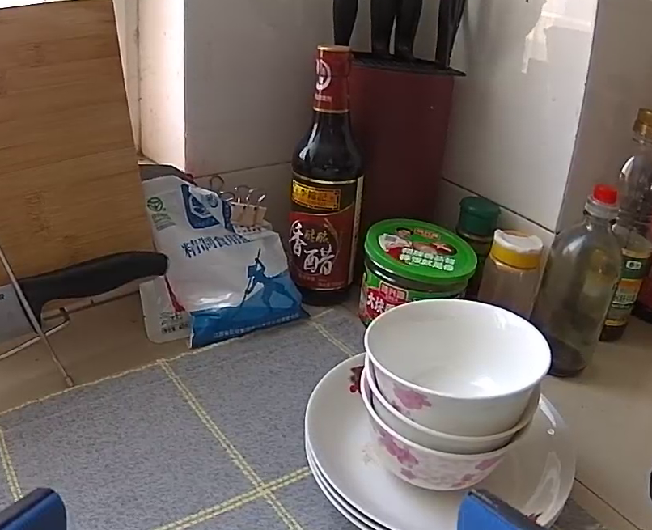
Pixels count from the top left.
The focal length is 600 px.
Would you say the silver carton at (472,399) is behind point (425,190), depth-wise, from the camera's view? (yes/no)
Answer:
No silver carton in view
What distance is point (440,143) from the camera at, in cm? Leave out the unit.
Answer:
61
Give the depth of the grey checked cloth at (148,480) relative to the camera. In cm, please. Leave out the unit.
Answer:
37
